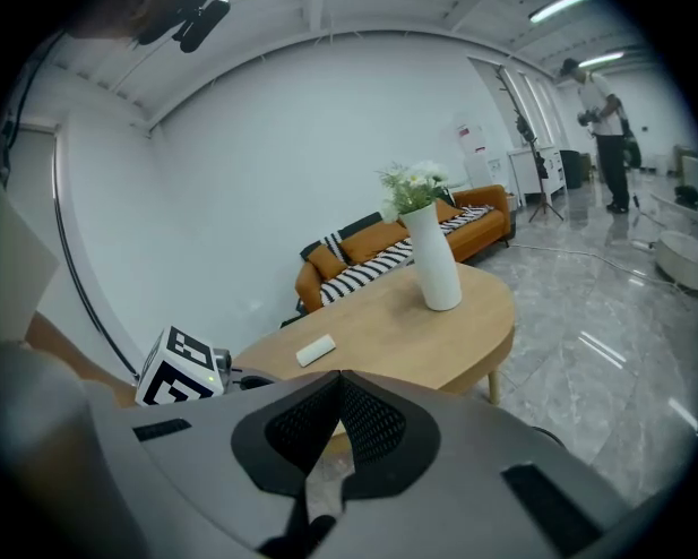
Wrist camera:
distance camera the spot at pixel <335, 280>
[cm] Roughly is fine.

roughly 119 centimeters

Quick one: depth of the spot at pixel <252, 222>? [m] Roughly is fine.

roughly 1.39 meters

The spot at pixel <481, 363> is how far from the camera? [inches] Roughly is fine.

roughly 10 inches

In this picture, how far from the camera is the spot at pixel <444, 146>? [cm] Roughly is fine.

roughly 149 centimeters

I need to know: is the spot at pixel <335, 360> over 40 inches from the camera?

no

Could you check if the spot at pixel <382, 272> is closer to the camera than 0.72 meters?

no

